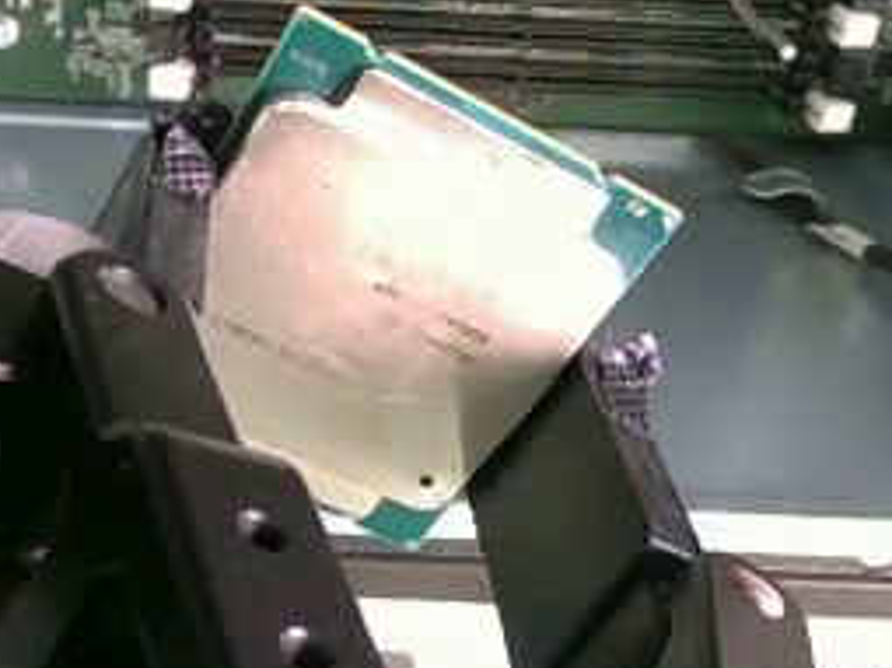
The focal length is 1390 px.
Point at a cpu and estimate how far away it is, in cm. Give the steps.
Position in the image: (383, 302)
Edges: (211, 195), (550, 384)
Span in pixels = sqrt((550 - 211)^2 + (384 - 195)^2) = 388 px
Actual span: about 4.3 cm
Distance = focal length * actual span / span in pixels = 1390 * 4.3 / 388 = 15.4 cm
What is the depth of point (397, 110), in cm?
14.1
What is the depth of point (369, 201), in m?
0.146
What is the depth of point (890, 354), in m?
0.265
